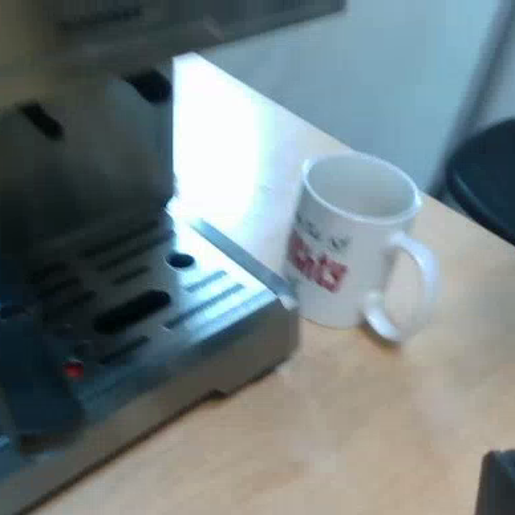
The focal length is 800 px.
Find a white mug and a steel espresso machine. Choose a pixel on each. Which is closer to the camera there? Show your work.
White mug: at (360, 202), depth ≈ 58.5 cm
Steel espresso machine: at (0, 311), depth ≈ 24.9 cm
Comparison: 24.9 < 58.5
Answer: steel espresso machine
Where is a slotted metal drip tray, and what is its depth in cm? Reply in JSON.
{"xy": [145, 301], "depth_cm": 47.8}
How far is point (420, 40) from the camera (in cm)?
139.2
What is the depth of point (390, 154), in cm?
153.1
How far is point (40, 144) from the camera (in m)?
0.444
